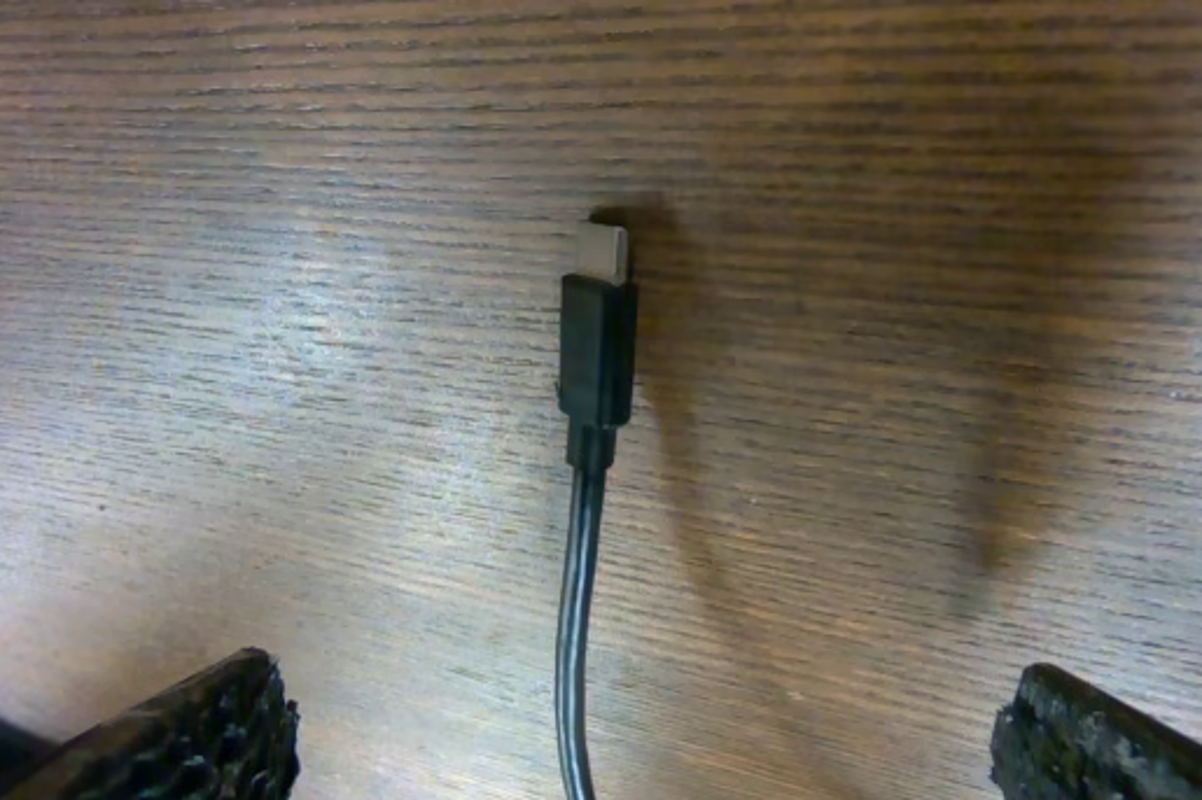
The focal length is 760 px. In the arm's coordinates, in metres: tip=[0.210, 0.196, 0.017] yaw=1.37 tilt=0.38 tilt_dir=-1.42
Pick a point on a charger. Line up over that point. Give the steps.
Charger: pixel (572, 630)
Going straight down, the gripper lands at: (716, 555)
Error right in the picture ≈ -0.017 m
Error up in the picture ≈ -0.007 m
Picture right, in the arm's axes = (cos(yaw), sin(yaw)) = (cos(1.37), sin(1.37)) = (0.199, 0.980)
Picture up, in the arm's axes = (-sin(yaw), cos(yaw)) = (-0.980, 0.199)
Move = error right × picture right + error up × picture up = -0.017 × (0.199, 0.980) + (-0.007) × (-0.980, 0.199) = (0.003, -0.018) m
Goal = tip + move = (0.210, 0.196) + (0.003, -0.018) = (0.213, 0.178) m
Length of the move = √(0.003² + (-0.018)²) = 0.018 m
Already lined up (within 0.02 m)? 0.018 < 0.02, so yes
